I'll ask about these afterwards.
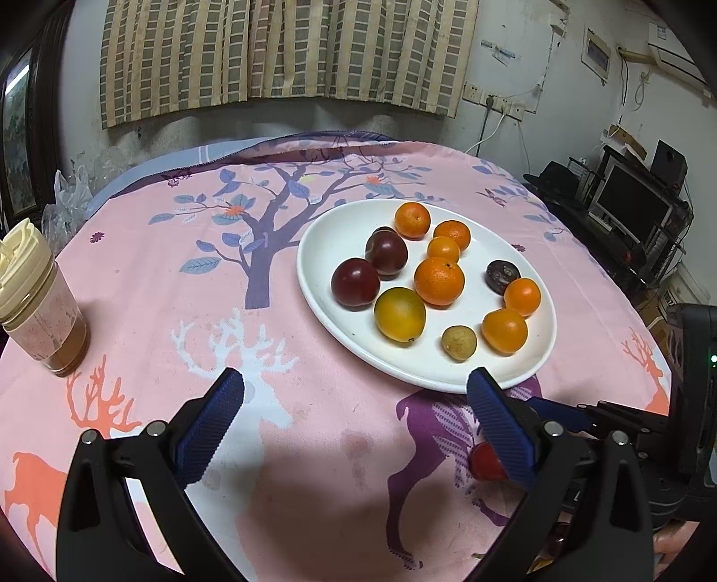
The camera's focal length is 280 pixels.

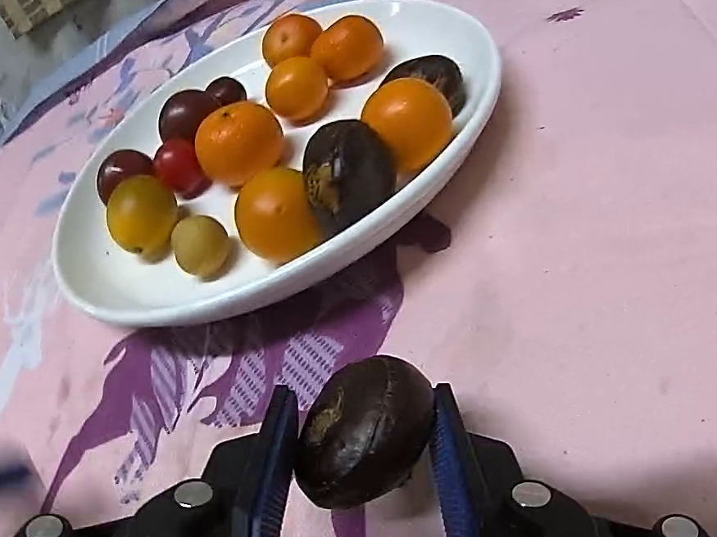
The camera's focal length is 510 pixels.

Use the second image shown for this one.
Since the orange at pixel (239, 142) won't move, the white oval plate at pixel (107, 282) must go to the right in the image to meet it.
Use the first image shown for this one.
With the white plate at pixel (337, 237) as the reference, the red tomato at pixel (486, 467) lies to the right in the picture.
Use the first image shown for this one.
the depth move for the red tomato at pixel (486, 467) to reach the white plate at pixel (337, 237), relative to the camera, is farther
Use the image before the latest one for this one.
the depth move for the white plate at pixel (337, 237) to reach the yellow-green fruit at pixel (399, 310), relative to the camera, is closer
